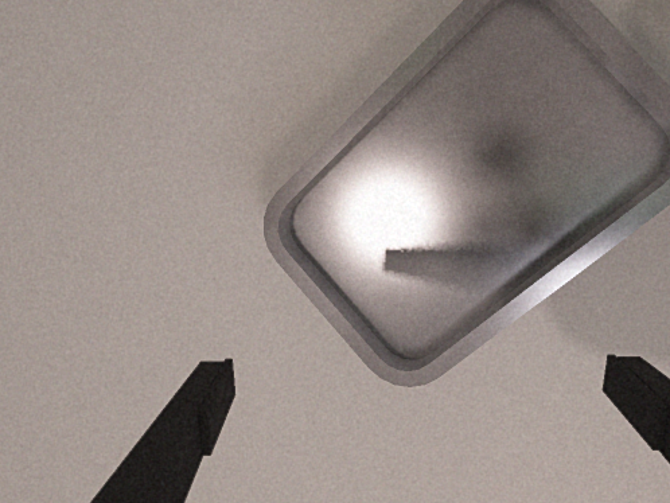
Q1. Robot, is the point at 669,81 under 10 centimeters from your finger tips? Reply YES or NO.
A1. NO

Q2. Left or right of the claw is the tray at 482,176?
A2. right

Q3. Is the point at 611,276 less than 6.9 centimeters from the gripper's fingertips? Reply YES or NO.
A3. NO

